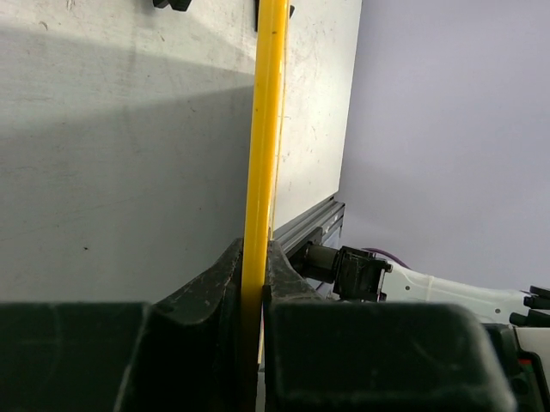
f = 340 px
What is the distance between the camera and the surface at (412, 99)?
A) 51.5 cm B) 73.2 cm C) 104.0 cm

B)

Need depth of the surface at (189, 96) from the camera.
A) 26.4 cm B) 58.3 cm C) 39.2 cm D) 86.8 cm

A)

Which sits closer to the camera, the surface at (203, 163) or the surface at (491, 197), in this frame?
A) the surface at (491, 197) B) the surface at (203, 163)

B)

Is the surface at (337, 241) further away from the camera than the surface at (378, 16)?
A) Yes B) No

A)

